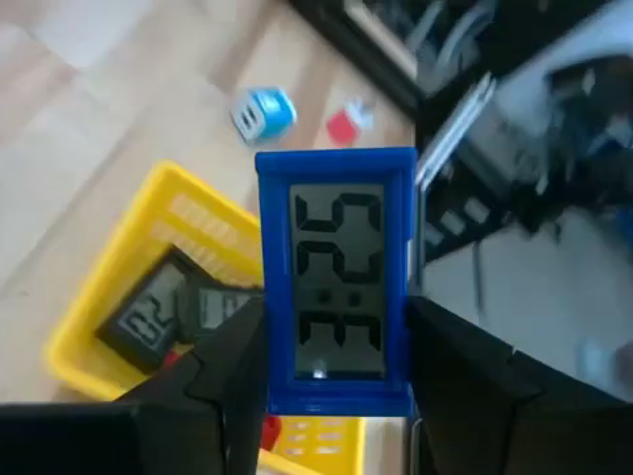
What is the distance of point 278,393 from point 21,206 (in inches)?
7.45

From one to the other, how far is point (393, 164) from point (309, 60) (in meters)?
0.430

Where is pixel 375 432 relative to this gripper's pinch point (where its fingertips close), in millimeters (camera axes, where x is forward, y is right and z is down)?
(197, 36, 120)

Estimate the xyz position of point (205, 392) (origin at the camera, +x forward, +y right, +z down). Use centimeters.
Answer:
(5.9, -1.6, 2.2)

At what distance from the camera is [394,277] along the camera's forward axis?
9.9cm

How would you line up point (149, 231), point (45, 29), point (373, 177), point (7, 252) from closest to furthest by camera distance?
point (373, 177) → point (7, 252) → point (149, 231) → point (45, 29)

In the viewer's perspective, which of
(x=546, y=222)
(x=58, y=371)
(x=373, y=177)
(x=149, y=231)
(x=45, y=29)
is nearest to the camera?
(x=373, y=177)

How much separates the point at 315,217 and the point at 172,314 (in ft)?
0.496

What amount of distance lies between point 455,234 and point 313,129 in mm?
391

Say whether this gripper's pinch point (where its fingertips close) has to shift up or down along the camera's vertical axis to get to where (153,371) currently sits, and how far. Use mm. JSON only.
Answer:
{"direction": "down", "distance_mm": 46}

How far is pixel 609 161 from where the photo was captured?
602mm

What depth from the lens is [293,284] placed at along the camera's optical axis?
0.330 ft

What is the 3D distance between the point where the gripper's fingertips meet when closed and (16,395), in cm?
16.0

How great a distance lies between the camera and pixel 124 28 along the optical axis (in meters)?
0.314

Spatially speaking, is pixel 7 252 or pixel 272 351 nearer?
pixel 272 351

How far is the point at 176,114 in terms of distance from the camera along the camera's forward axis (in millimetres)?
310

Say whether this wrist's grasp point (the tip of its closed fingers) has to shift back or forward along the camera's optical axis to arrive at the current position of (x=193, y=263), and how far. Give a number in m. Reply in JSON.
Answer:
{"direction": "forward", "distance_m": 0.128}

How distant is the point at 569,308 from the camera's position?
318.0 cm

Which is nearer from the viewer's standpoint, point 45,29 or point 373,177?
point 373,177

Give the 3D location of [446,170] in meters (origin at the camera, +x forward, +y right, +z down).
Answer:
(0.643, 0.193, -0.099)

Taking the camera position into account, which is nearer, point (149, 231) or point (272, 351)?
point (272, 351)

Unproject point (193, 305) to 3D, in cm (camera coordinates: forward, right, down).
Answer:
(21.9, -6.4, 3.5)

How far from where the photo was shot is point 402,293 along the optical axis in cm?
9.9

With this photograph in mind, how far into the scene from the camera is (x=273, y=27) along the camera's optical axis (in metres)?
0.463

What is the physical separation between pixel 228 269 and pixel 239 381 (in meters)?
0.192

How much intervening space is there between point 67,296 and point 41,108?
0.115m

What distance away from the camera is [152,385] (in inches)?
2.42
